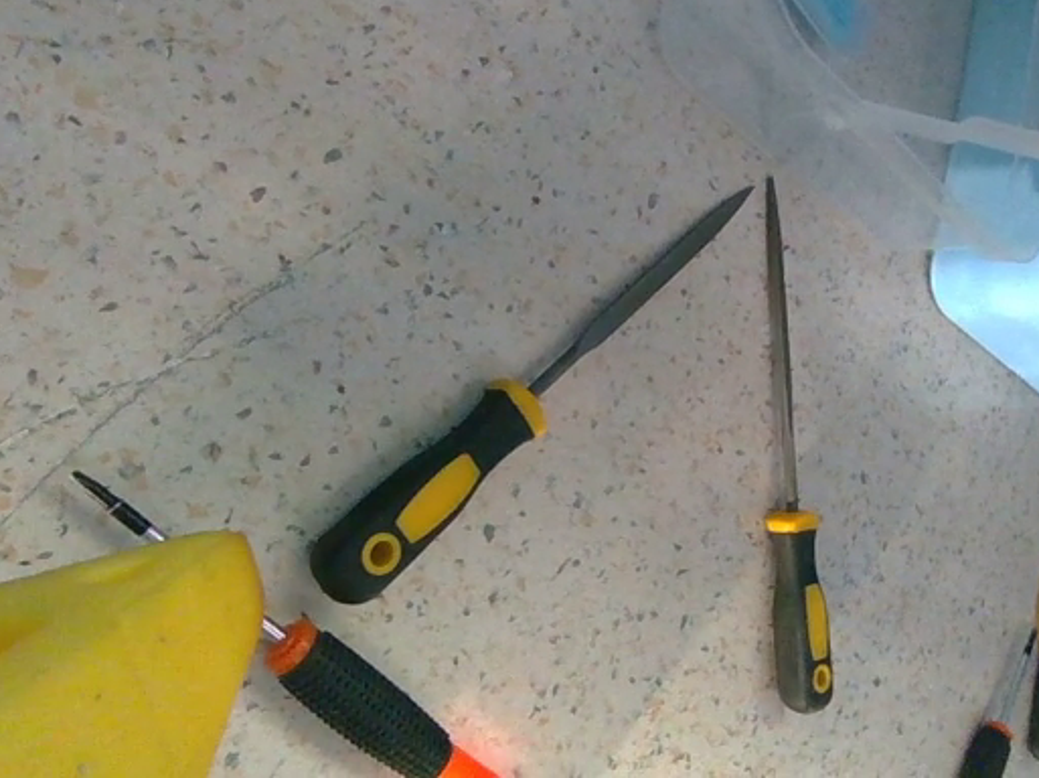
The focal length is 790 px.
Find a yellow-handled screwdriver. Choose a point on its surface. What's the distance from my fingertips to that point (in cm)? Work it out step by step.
Where the fingertips would meet: pixel (646, 580), depth ~ 9.3 cm
Yellow-handled screwdriver: pixel (805, 671), depth ~ 24.1 cm
Forward = object depth - fingertip depth = 24.1 - 9.3 = 14.8 cm
Right of the fingertips ~ 5.1 cm
Down from the fingertips ~ 8.3 cm
Distance = sqrt(forward**2 + right**2 + down**2) = sqrt(14.8**2 + 5.1**2 + 8.3**2) = 17.7 cm
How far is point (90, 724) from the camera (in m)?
0.067
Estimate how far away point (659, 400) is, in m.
0.232
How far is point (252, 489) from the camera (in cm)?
16.0
